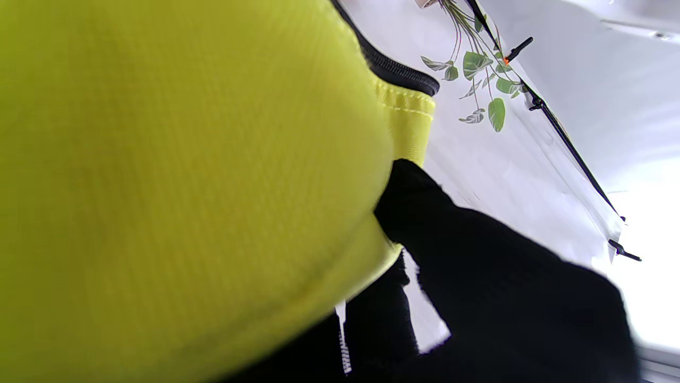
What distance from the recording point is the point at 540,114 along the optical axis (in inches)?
35.96

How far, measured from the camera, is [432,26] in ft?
2.73

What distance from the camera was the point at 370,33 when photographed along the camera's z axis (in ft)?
2.44

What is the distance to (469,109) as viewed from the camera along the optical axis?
80.8cm

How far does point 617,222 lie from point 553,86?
0.48 metres

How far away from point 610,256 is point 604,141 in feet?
1.14

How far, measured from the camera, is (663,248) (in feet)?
3.06

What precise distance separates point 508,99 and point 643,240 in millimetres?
681

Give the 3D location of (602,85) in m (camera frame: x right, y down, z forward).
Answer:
(0.775, -0.296, 0.804)

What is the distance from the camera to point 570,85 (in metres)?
0.85

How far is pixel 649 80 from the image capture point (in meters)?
0.74

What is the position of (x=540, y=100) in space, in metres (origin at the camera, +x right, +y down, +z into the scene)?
(0.678, -0.287, 0.915)

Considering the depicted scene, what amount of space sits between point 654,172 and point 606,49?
400mm

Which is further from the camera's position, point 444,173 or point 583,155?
point 583,155

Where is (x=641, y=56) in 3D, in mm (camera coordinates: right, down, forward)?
(801, -342, 721)

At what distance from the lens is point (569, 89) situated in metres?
0.86

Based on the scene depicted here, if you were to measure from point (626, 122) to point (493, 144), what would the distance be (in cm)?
40.0

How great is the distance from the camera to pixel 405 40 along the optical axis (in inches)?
31.03

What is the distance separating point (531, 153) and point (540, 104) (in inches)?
7.52
